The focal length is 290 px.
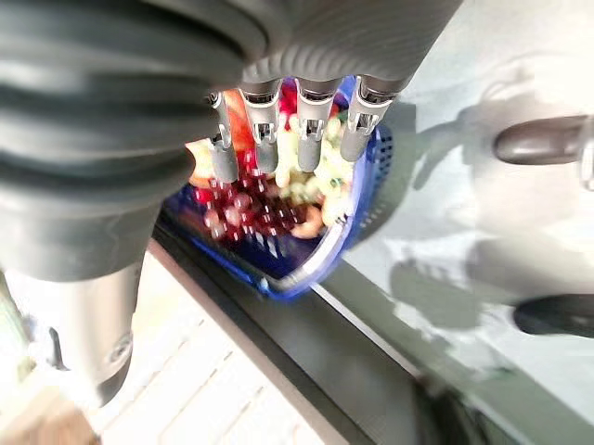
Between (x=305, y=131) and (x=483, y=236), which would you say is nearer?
(x=305, y=131)

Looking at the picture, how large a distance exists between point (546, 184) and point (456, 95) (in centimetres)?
22.1

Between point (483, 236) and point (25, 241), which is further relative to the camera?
point (483, 236)

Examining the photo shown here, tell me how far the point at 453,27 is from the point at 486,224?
0.36 meters

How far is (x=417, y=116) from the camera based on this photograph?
58.1 centimetres

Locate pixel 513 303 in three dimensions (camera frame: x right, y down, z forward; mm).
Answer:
(460, 132, 588)

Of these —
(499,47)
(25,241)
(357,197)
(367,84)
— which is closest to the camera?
(25,241)

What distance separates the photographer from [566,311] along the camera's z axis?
51.4 centimetres

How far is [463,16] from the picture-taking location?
1.647ft

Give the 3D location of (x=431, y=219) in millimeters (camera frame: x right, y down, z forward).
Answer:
(314, -39, 625)

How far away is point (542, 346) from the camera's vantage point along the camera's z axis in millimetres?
579

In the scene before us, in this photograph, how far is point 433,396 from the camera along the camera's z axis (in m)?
0.67

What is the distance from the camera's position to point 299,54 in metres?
0.07

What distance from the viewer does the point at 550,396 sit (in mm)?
590

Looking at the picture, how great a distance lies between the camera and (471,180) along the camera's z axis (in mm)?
566

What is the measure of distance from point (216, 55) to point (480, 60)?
2.093ft

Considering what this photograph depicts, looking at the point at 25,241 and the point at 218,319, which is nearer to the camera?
the point at 25,241

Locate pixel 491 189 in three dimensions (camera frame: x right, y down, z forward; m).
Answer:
(0.391, -0.090, 0.554)

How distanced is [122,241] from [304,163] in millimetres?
151

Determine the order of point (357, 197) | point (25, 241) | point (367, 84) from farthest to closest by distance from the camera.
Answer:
1. point (357, 197)
2. point (367, 84)
3. point (25, 241)

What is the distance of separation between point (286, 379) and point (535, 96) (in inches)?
23.45

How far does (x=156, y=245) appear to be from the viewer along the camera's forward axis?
44.8 cm

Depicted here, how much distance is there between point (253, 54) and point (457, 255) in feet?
2.22
